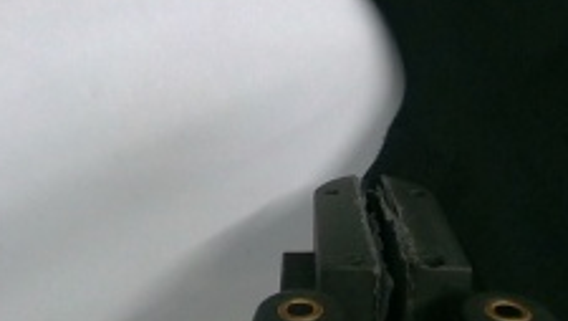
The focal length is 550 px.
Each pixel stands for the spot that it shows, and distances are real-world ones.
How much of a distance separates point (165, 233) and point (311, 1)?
0.083 meters

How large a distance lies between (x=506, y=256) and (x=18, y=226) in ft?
0.329

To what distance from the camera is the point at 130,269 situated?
113 millimetres

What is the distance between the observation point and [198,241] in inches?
4.66

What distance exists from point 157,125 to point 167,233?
1.12 inches

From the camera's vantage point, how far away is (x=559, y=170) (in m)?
0.136

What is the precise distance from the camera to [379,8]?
164 millimetres

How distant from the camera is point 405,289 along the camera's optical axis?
0.077 metres

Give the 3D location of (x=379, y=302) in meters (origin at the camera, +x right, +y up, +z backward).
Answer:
(0.014, -0.021, -0.078)

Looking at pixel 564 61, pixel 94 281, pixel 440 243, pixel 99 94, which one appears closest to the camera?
pixel 440 243

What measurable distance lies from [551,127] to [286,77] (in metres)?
0.072

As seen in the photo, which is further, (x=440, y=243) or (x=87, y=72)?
(x=87, y=72)

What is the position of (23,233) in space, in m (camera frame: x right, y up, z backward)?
(-0.053, -0.015, -0.115)

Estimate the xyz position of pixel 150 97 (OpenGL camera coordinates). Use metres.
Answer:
(-0.032, 0.015, -0.137)

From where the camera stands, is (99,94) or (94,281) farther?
(99,94)

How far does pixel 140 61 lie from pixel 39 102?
0.084 ft

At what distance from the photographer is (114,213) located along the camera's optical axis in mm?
119

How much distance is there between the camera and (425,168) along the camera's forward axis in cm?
12.1

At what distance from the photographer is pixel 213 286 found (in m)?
0.113

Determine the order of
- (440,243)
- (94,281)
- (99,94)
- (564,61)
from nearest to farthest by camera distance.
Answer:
1. (440,243)
2. (94,281)
3. (99,94)
4. (564,61)

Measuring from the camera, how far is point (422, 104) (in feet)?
0.471

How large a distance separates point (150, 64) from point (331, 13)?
2.13 inches
